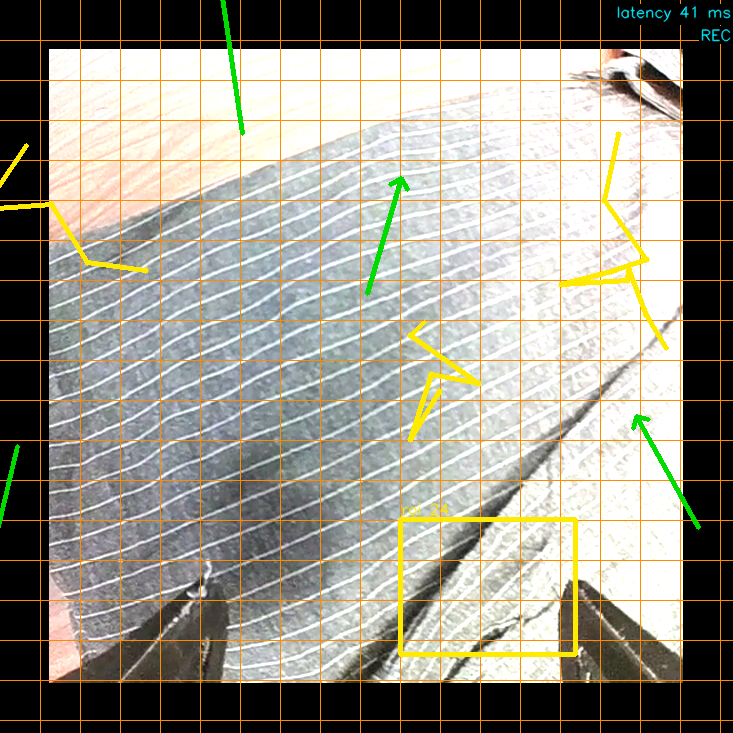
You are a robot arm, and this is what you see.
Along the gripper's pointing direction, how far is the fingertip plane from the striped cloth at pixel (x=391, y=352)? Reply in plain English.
The striped cloth at pixel (x=391, y=352) lies ahead of the gripper tips, along the gripper axis, by 11.9 cm.

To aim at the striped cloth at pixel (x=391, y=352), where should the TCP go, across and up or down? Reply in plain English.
To aim the arm at the striped cloth at pixel (x=391, y=352), jog it 0.1 cm to the left and 1.7 cm up.

